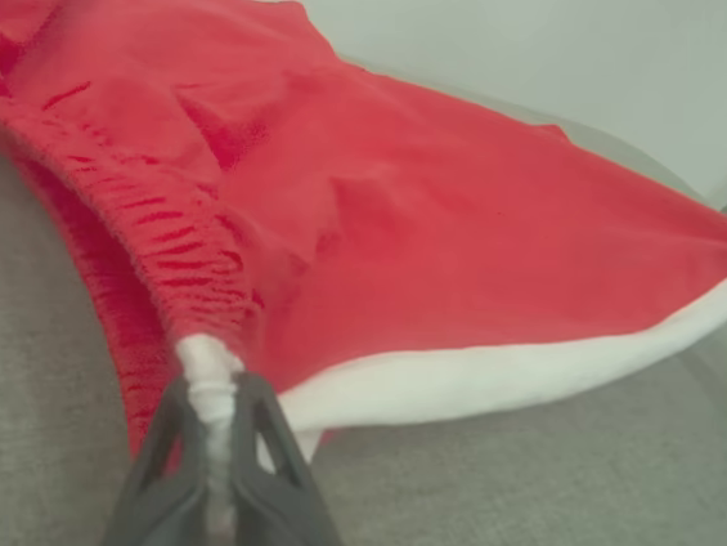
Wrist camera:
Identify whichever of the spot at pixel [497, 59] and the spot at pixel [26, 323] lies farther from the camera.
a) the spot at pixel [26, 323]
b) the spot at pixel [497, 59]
b)
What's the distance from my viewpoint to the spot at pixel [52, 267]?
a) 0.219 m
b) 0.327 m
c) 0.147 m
c)
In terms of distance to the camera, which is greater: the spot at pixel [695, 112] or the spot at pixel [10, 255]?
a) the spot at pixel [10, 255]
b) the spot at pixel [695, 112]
b)
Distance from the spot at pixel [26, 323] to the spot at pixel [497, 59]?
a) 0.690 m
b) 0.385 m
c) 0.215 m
a)
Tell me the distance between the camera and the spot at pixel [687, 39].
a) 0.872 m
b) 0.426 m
a)
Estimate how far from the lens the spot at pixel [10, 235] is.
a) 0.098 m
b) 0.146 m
b)
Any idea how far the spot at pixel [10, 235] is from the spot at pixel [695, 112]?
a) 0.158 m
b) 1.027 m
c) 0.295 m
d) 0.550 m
b)
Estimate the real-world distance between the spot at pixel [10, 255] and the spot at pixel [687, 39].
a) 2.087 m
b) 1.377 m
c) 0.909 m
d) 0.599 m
c)
